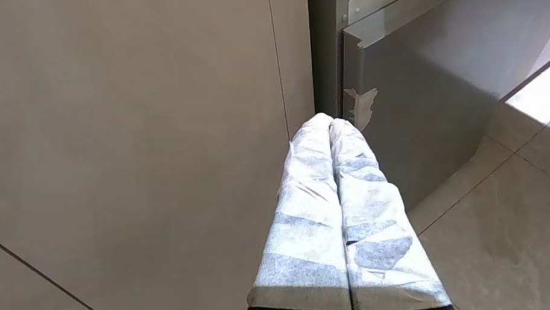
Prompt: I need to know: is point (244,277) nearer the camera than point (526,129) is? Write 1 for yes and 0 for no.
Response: 1

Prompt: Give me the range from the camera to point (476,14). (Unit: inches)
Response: 29.5

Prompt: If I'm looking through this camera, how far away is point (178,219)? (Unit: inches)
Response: 28.5

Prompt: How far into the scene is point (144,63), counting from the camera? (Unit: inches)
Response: 19.6

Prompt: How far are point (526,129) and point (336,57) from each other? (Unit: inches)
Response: 46.4

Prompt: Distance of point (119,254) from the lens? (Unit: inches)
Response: 27.0

